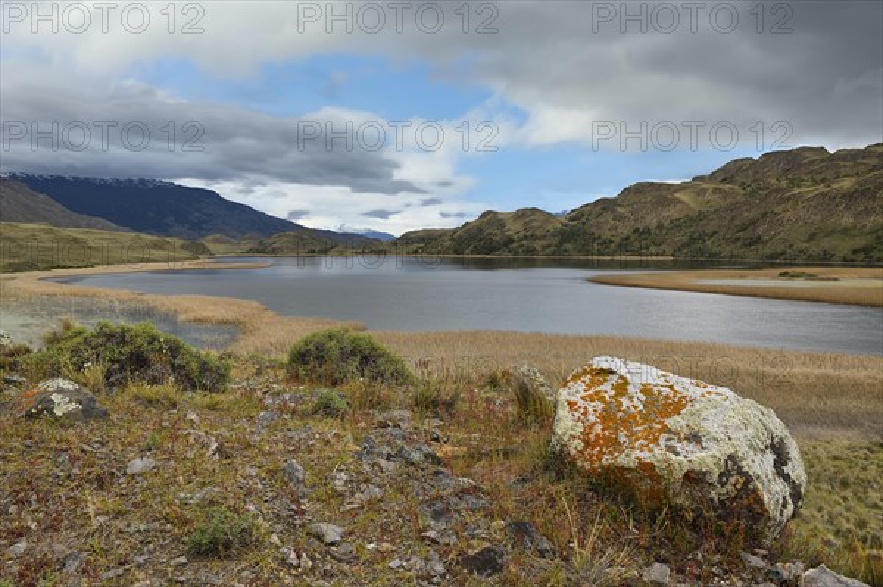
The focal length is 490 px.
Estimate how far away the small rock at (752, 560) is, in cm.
578.1
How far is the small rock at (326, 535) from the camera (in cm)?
565.0
